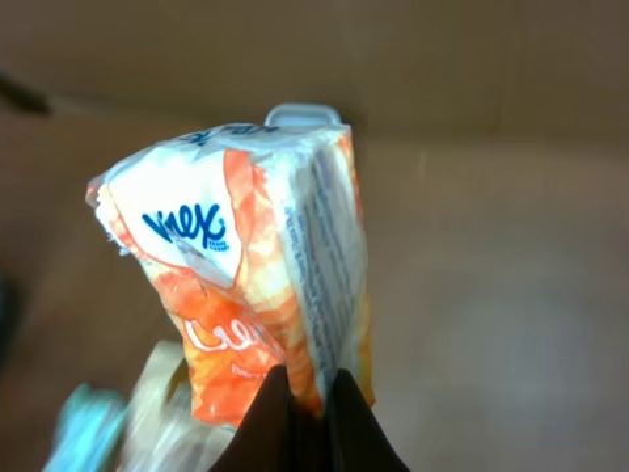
1. Could you estimate how far the point at x=205, y=32 is from the camera?
Roughly 46.3 centimetres
2. ok so the point at x=429, y=273 and the point at x=299, y=87, which one is further away from the camera in this shot
The point at x=299, y=87
3. is the point at x=312, y=395 more distant from the lens than the point at x=446, y=355
Reply YES or NO.
NO
